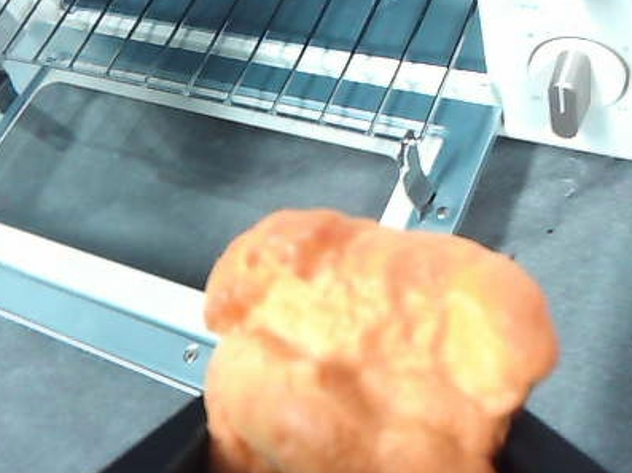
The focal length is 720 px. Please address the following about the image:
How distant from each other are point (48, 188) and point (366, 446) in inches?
15.04

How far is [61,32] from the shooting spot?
17.47 inches

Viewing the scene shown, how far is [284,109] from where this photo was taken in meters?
0.382

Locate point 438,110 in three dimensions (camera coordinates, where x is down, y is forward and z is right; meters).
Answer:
(-0.059, 0.331, 0.057)

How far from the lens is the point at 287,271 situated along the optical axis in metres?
0.103

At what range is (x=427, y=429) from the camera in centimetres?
9.4

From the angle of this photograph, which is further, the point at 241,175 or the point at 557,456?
the point at 241,175

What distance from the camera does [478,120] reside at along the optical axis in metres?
0.318

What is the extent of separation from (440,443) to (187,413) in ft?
0.127

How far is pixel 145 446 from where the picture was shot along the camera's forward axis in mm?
98

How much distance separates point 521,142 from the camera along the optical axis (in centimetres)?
35.2

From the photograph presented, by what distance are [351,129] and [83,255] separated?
0.481ft

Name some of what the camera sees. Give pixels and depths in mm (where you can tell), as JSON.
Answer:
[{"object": "wire rack", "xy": [242, 11]}, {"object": "golden-orange lumpy bread loaf", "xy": [378, 379], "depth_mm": 95}]

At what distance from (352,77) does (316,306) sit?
0.262 metres

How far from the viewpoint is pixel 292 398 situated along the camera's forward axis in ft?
0.305

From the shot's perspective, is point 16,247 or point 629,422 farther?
point 16,247

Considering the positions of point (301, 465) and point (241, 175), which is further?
point (241, 175)

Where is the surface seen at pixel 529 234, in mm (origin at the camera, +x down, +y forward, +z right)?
(-1, 327, 98)
